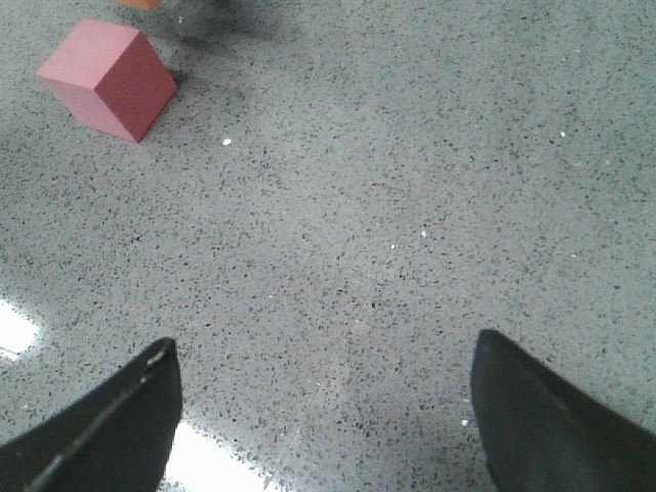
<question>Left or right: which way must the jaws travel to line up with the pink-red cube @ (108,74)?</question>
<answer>left</answer>
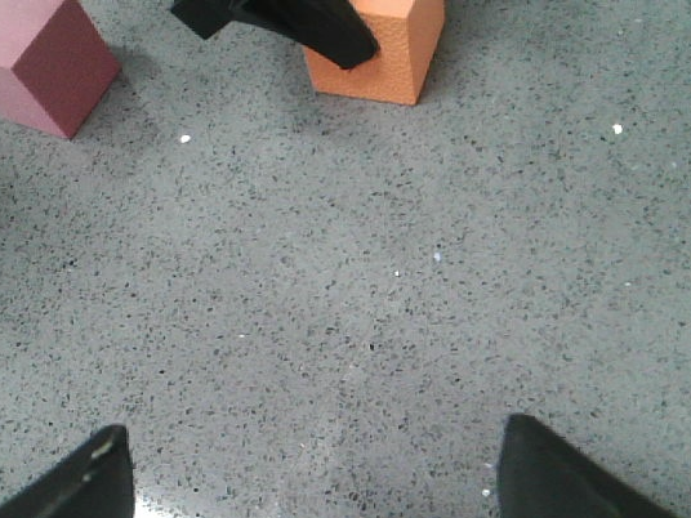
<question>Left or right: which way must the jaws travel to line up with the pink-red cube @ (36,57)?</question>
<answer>left</answer>
